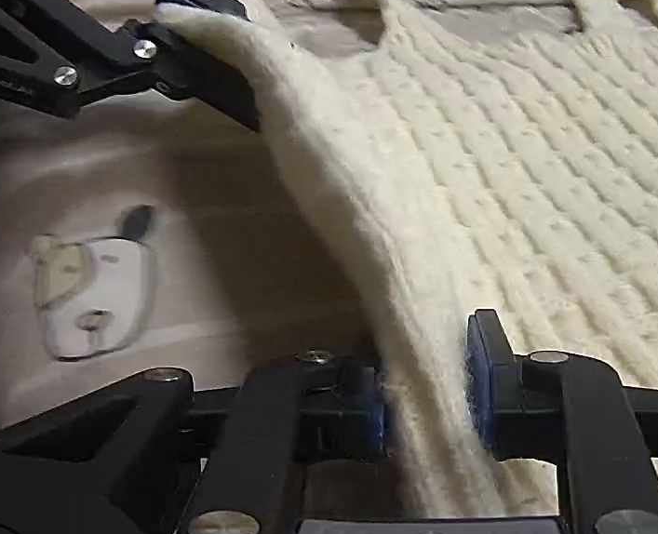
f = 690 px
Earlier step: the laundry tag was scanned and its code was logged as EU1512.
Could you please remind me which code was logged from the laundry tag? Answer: The code logged from the laundry tag was EU1512.
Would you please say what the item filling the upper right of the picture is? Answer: A cream knitted garment or fabric
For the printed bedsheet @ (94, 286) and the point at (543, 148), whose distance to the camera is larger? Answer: the point at (543, 148)
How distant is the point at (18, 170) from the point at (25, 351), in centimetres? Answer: approximately 8.6 cm
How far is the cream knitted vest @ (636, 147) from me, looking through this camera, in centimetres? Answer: approximately 24.7 cm
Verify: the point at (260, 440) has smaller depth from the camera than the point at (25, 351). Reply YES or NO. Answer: YES
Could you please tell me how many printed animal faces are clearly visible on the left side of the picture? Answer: There is one printed animal face.
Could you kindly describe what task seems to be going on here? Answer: Robot grippers seem to be handling a piece of soft fabric, perhaps to fold or straighten it.
